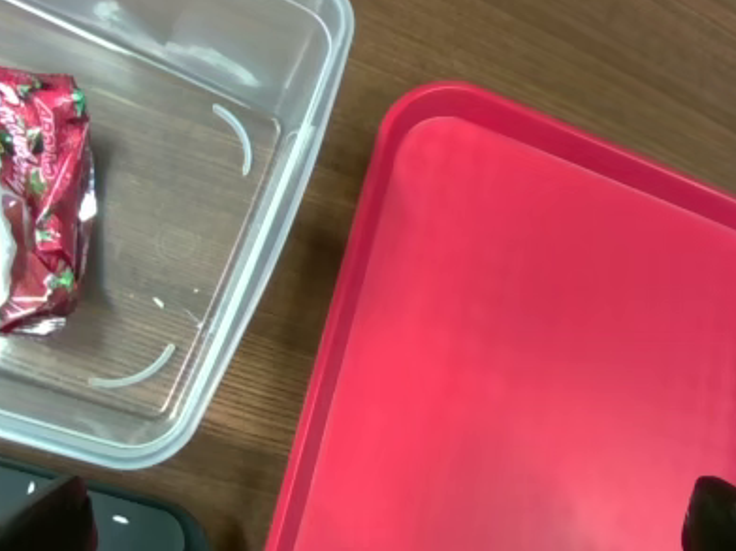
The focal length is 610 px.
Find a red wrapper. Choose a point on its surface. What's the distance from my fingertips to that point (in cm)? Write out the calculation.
Where the fingertips would meet: pixel (388, 509), depth ≈ 9.5 cm
Red wrapper: pixel (31, 104), depth ≈ 25.3 cm
Ahead = object depth − fingertip depth = 25.3 − 9.5 = 15.8 cm
Right of the fingertips ≈ -15.1 cm
Down from the fingertips ≈ -11.3 cm
Straight-line distance = √(ahead² + right² + down²) = √(15.8² + (-15.1)² + (-11.3)²) = 24.6 cm
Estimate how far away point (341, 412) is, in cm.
29.4
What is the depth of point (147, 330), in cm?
27.6
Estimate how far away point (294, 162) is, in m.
0.219
